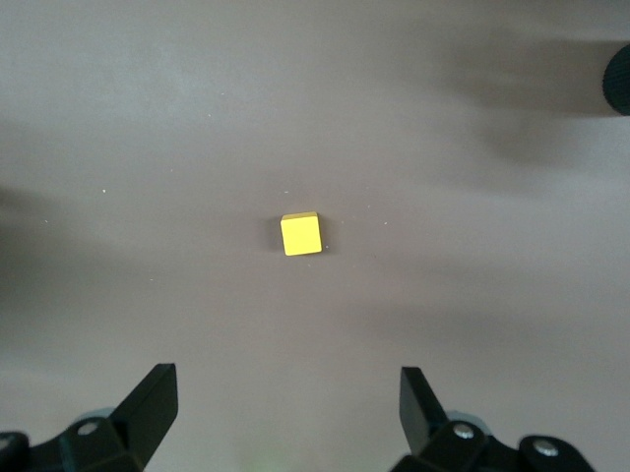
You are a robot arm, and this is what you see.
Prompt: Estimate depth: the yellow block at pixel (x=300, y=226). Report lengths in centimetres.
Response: About 50.8 cm

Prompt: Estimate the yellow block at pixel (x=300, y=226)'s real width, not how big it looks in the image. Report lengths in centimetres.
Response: About 4.9 cm

